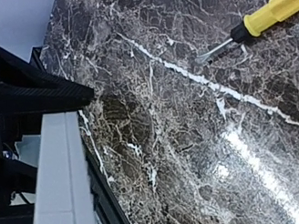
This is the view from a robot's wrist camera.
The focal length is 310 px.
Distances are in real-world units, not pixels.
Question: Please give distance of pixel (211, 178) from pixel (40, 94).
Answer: 20.5 centimeters.

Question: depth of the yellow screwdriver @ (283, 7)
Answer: 21.4 centimeters.

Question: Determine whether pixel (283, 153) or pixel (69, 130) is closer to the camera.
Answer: Pixel (69, 130).

